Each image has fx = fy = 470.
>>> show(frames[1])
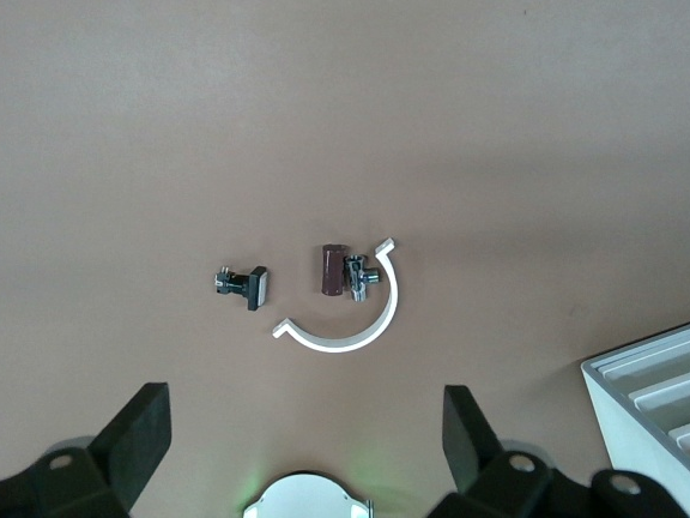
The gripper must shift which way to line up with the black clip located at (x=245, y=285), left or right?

left

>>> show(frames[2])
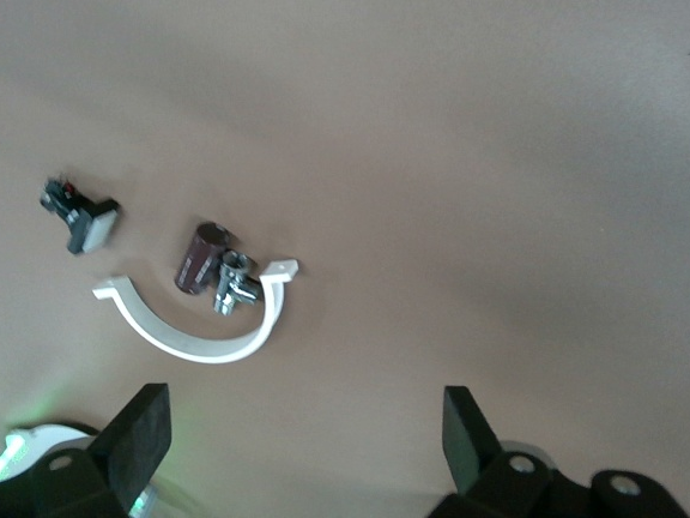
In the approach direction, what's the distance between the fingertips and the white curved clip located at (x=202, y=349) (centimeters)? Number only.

27.8

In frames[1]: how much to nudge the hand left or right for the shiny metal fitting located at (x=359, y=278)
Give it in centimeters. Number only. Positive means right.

3.9

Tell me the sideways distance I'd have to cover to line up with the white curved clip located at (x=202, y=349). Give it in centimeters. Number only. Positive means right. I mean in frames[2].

-11.8

